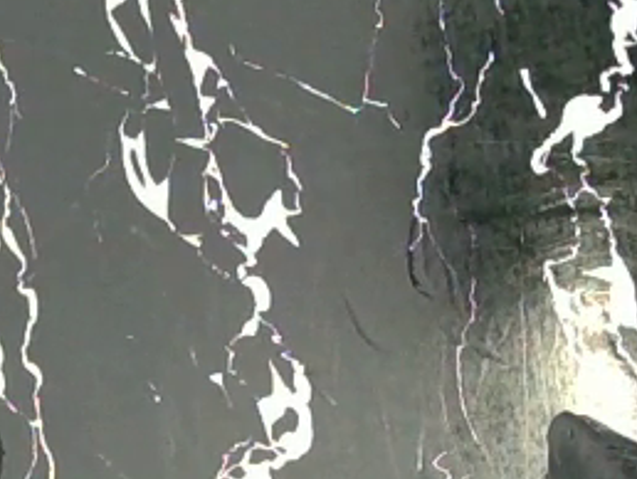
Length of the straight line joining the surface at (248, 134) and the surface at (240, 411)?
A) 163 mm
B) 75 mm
B)
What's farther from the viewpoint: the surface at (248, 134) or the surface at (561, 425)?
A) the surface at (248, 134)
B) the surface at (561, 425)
A)
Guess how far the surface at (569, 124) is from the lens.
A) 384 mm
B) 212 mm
B)
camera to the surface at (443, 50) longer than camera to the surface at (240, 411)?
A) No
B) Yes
A)
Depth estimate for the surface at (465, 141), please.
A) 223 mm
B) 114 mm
A)
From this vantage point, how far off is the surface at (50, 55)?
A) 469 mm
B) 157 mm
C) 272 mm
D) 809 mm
C)
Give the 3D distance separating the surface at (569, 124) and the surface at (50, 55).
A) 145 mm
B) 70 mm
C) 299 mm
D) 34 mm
A)
